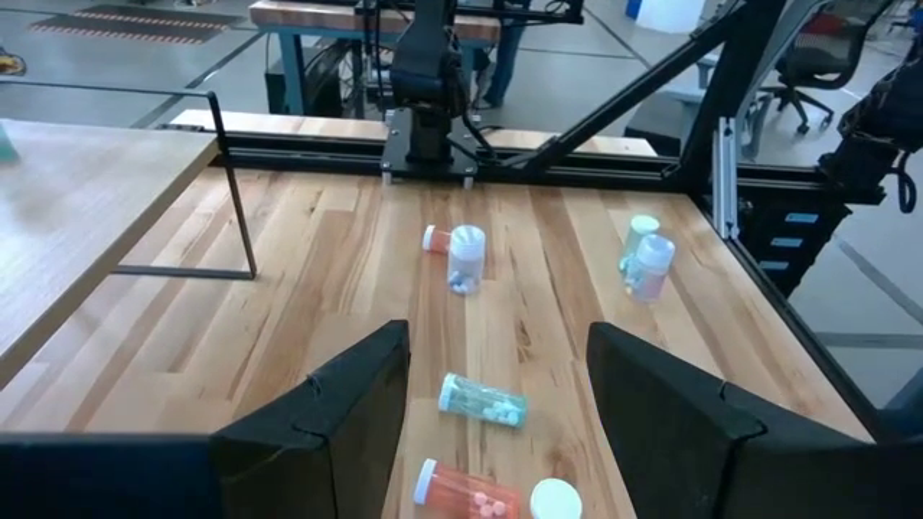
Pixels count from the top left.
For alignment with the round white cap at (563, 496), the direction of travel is right.
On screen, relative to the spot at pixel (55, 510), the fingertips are higher.
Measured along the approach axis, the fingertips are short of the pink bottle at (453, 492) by 5.4 inches.
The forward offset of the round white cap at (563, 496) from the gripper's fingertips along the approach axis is 5.4 inches.
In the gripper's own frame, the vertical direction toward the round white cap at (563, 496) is down.
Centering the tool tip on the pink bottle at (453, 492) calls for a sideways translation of 0.7 inches left.
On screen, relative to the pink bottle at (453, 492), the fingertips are higher.
